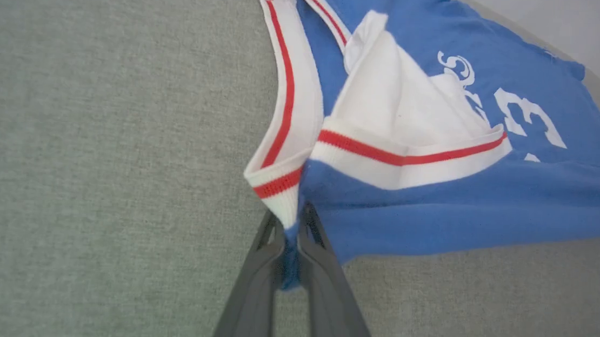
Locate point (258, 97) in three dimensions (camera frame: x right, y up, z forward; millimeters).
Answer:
(-24, 41, 153)

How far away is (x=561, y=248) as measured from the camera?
0.677 feet

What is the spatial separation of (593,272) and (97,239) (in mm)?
359

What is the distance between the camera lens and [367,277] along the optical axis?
14.6 cm

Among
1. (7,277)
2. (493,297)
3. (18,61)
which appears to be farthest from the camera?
(493,297)

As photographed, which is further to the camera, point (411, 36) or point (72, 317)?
point (411, 36)

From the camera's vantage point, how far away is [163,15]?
0.505 feet

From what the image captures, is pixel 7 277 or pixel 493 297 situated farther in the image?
pixel 493 297

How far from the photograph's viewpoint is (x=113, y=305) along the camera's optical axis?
0.108 metres

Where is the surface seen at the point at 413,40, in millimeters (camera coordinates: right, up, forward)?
(93, 106, 216)

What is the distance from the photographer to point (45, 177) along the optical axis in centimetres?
11.2

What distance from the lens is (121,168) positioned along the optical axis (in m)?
0.122

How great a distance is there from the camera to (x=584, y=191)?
19.1 centimetres

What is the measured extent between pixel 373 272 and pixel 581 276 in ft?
0.664

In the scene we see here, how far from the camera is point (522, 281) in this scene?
0.599 feet

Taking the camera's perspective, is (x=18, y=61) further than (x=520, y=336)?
No

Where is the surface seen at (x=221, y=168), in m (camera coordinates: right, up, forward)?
(-0.040, 0.000, 0.135)

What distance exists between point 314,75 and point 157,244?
0.123m

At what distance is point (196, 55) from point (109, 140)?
0.065 m

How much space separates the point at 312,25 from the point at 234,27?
2.07 inches

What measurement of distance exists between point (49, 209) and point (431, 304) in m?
0.201

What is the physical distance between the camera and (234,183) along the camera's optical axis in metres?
0.135

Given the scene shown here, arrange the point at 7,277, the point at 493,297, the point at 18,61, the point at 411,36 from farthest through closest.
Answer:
the point at 411,36
the point at 493,297
the point at 18,61
the point at 7,277
